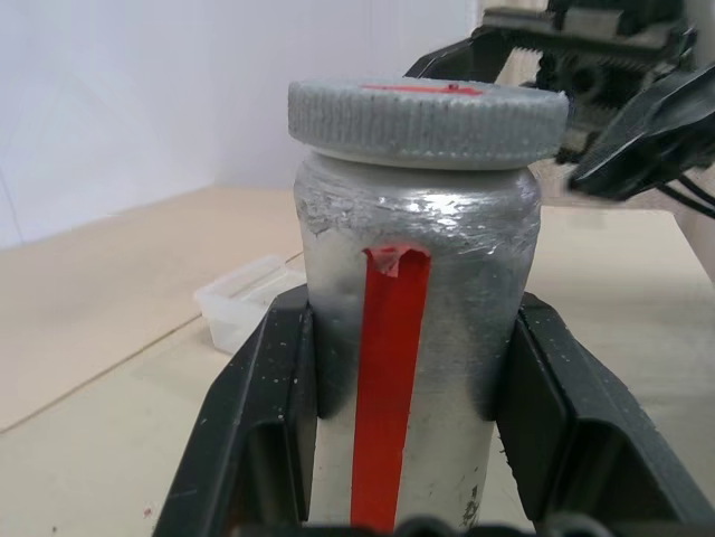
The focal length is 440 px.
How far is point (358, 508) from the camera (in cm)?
8.3
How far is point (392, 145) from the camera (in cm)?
6.1
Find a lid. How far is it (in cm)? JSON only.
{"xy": [428, 118], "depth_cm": 5.9}
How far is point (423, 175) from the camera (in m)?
0.06
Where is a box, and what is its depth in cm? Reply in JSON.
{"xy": [242, 302], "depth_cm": 28.4}
